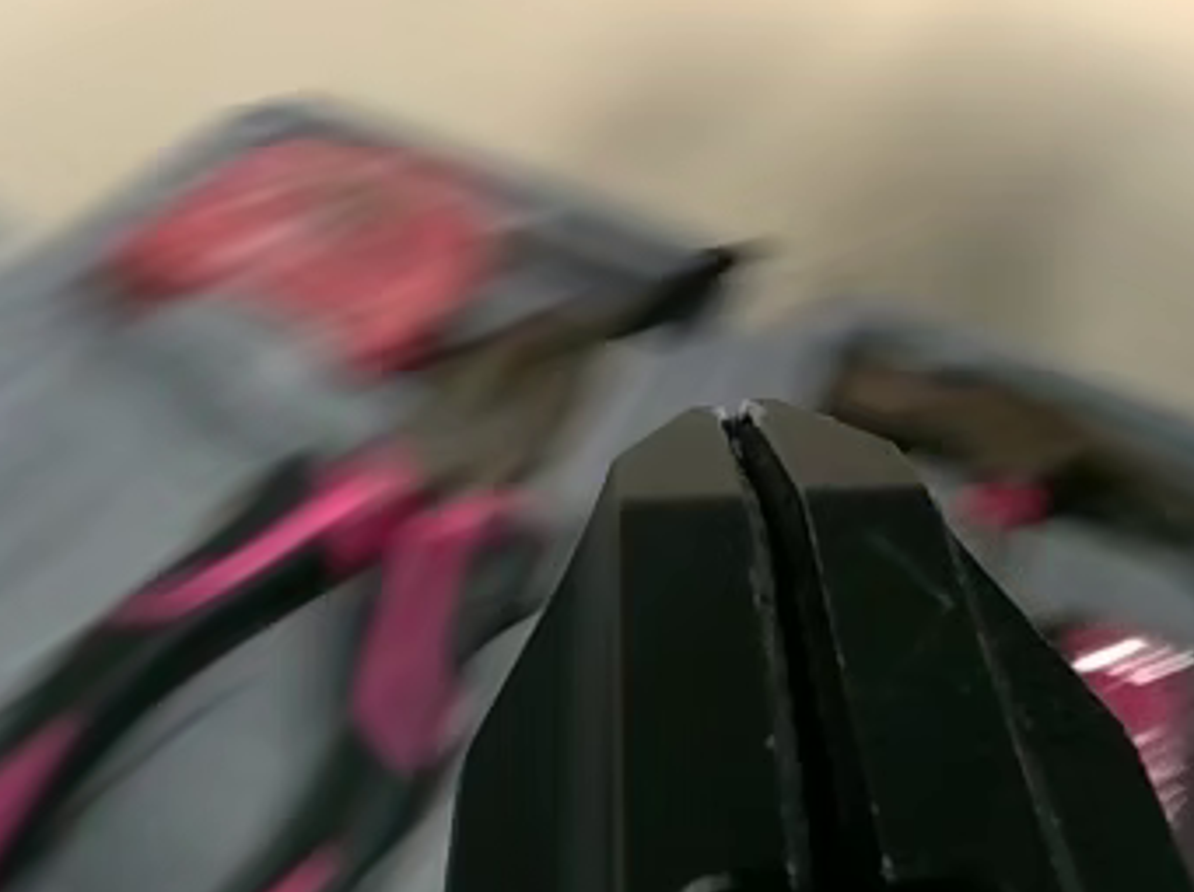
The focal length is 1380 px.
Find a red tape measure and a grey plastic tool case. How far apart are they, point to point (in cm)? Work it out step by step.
Red tape measure: at (362, 246), depth ≈ 27.2 cm
Grey plastic tool case: at (26, 452), depth ≈ 22.3 cm
Difference across the image ≈ 5.8 cm
Depth difference = 27.2 − 22.3 = 4.9 cm
Total distance = √(difference across the image² + depth difference²) = √(5.8² + 4.9²) = 7.6 cm
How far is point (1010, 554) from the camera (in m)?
0.234
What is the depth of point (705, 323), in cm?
27.1
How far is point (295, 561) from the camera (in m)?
0.209
